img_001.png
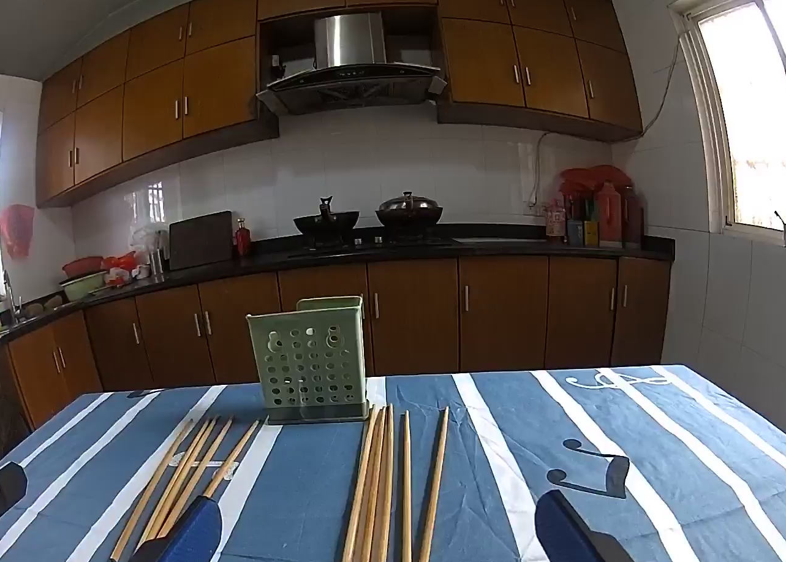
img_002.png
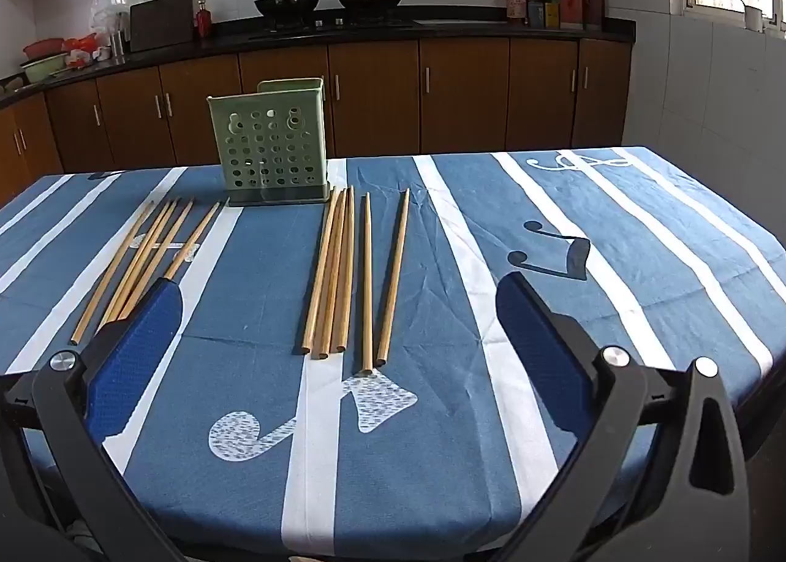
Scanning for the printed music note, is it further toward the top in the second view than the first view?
yes
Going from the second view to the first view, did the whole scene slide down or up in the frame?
down
